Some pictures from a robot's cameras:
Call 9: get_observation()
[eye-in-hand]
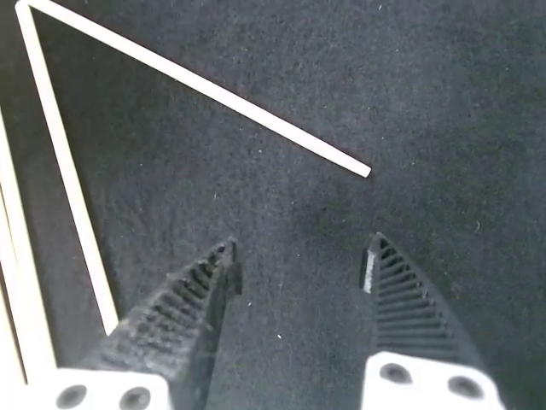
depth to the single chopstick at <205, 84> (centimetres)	17.2
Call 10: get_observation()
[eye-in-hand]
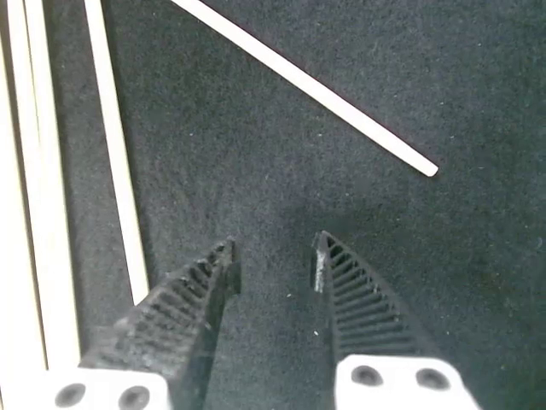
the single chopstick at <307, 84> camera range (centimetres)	16.0
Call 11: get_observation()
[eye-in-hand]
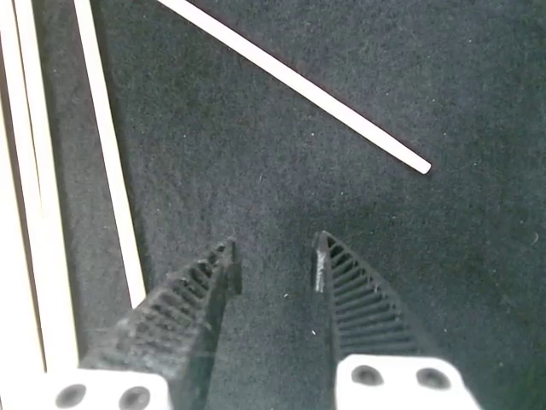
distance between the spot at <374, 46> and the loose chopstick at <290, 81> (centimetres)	3.7
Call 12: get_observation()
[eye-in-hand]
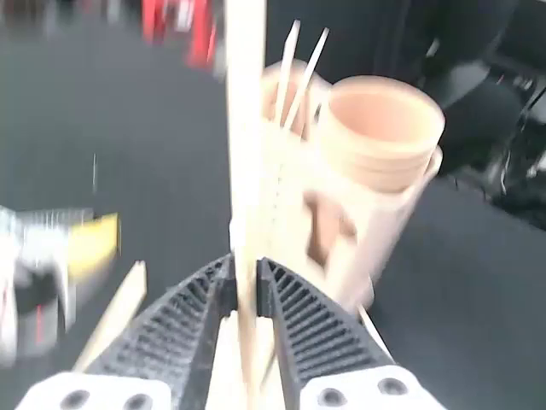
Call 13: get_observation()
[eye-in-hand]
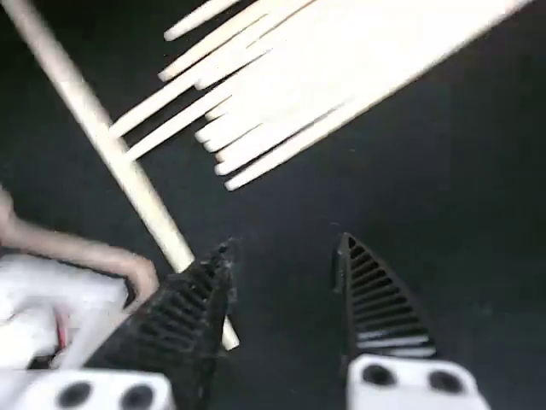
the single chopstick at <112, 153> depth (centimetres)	18.8
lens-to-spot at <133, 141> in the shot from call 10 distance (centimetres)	16.1
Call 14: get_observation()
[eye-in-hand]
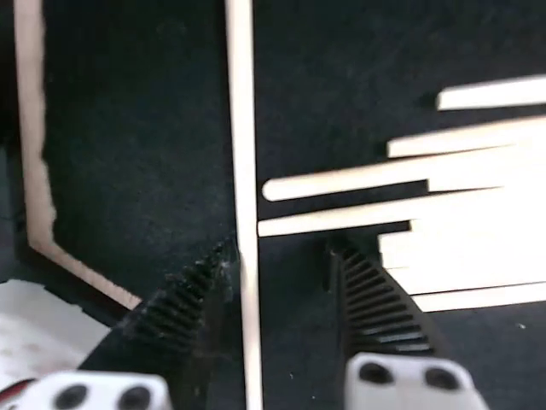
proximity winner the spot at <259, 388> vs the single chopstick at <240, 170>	single chopstick at <240, 170>
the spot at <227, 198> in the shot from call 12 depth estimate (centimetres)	41.4
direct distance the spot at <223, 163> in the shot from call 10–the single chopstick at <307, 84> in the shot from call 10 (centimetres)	4.8
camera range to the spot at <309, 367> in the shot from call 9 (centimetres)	16.7
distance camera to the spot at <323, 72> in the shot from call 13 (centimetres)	18.6
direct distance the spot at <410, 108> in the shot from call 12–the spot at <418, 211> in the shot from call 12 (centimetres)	19.5
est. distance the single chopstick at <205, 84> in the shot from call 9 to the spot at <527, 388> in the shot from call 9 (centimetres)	19.2
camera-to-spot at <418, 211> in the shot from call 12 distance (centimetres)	42.4
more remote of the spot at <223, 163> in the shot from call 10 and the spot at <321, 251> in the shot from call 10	spot at <223, 163> in the shot from call 10
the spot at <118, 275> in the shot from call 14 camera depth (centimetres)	14.1
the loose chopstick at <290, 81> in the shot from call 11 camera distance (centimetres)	16.0
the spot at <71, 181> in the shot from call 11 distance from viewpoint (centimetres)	16.1
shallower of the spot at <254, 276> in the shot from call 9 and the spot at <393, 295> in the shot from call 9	spot at <393, 295> in the shot from call 9
